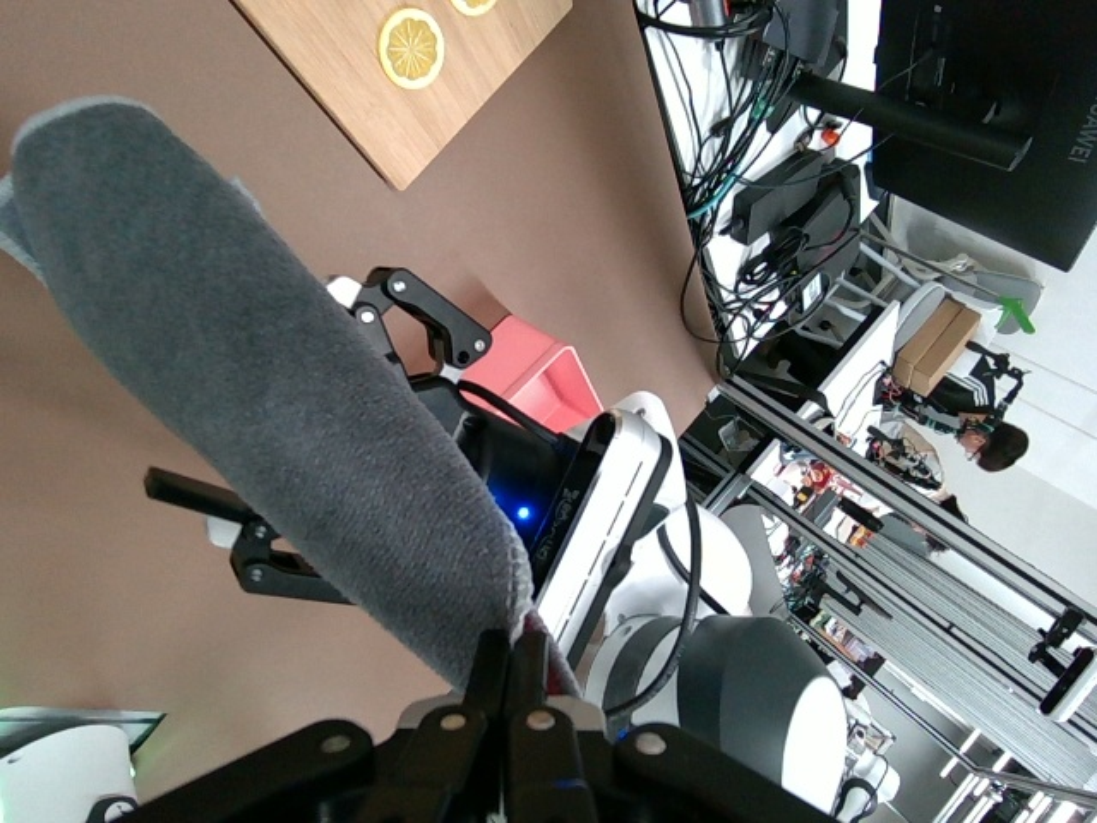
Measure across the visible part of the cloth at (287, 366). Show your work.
Real size ≈ 5.2 cm
Edges: (194, 449), (346, 315)
Apparent size = √((346 − 194)² + (449 − 315)²) = 203 px
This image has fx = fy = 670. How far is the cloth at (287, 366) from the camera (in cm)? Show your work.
Depth = focal length × real size ÷ apparent size = 670 × 5.2 ÷ 203 = 17.2 cm
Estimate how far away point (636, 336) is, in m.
1.049
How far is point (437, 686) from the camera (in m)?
1.263
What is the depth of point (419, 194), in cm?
63.4
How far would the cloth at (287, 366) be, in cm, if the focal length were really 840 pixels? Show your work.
Depth = focal length × real size ÷ apparent size = 840 × 5.2 ÷ 203 = 21.5 cm
